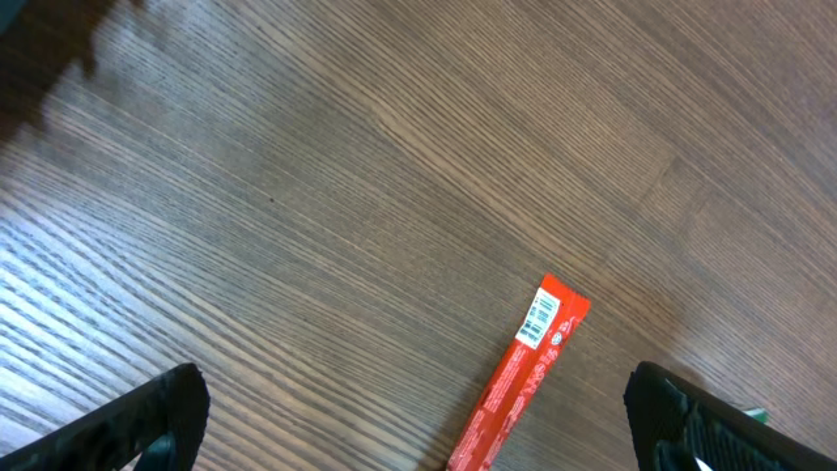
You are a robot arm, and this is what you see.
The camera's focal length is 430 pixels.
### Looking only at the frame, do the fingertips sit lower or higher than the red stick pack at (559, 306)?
In the frame, the fingertips appear lower than the red stick pack at (559, 306).

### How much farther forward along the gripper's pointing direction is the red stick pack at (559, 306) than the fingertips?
Something like 13.8 cm.

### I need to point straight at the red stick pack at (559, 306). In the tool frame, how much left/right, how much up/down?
Move the gripper 8.3 cm right and 7.7 cm down.

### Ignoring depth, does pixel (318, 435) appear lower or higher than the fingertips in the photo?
Pixel (318, 435) is lower in the photo.

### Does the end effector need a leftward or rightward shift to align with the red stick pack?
Should be right.

